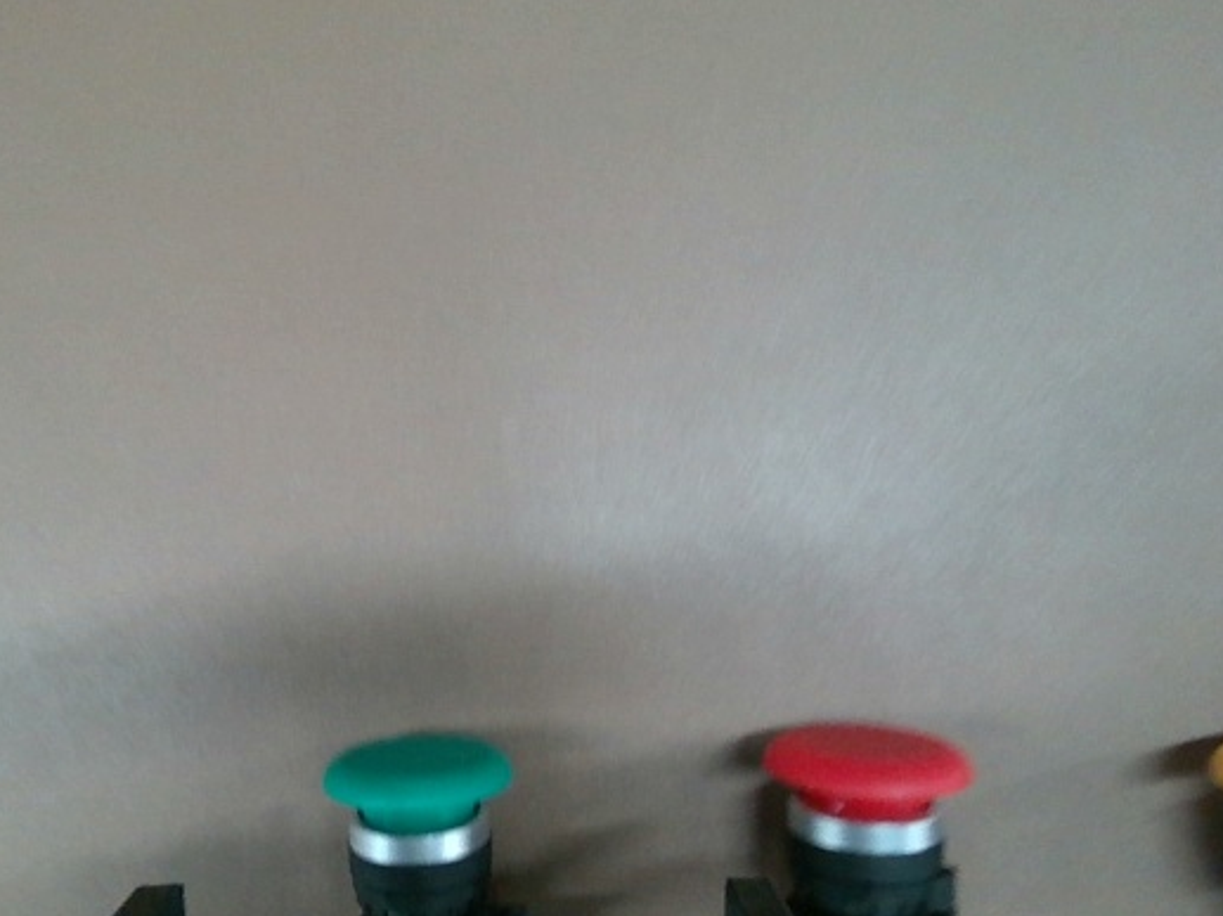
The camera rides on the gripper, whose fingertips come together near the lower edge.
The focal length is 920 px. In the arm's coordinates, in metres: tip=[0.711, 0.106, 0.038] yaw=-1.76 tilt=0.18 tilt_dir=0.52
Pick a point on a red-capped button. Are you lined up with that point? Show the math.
Red-capped button: pixel (859, 772)
Where the gripper would land: (472, 867)
Error right in the picture ≈ 0.074 m
Error up in the picture ≈ 0.020 m
Picture right, in the arm's axes = (cos(yaw), sin(yaw)) = (cos(-1.76), sin(-1.76)) = (-0.188, -0.982)
Picture up, in the arm's axes = (-sin(yaw), cos(yaw)) = (0.982, -0.188)
Move = error right × picture right + error up × picture up = 0.074 × (-0.188, -0.982) + 0.020 × (0.982, -0.188) = (0.006, -0.076) m
Goal = tip + move = (0.711, 0.106) + (0.006, -0.076) = (0.717, 0.030) m
Length of the move = √(0.006² + (-0.076)²) = 0.076 m
Lined up (within 0.02 m)? 0.076 ≥ 0.02, so no
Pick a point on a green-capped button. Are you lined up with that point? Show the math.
Green-capped button: pixel (412, 784)
Where the gripper would land: (472, 867)
Error right in the picture ≈ -0.010 m
Error up in the picture ≈ 0.017 m
Picture right, in the arm's axes = (cos(yaw), sin(yaw)) = (cos(-1.76), sin(-1.76)) = (-0.188, -0.982)
Picture up, in the arm's axes = (-sin(yaw), cos(yaw)) = (0.982, -0.188)
Move = error right × picture right + error up × picture up = -0.010 × (-0.188, -0.982) + 0.017 × (0.982, -0.188) = (0.019, 0.007) m
Goal = tip + move = (0.711, 0.106) + (0.019, 0.007) = (0.730, 0.113) m
Length of the move = √(0.019² + 0.007²) = 0.02025 m
Lined up (within 0.02 m)? 0.02025 ≥ 0.02, so no
